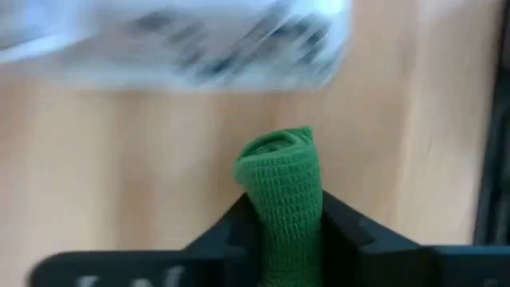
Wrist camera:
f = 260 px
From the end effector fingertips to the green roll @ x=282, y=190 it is 3.1cm.
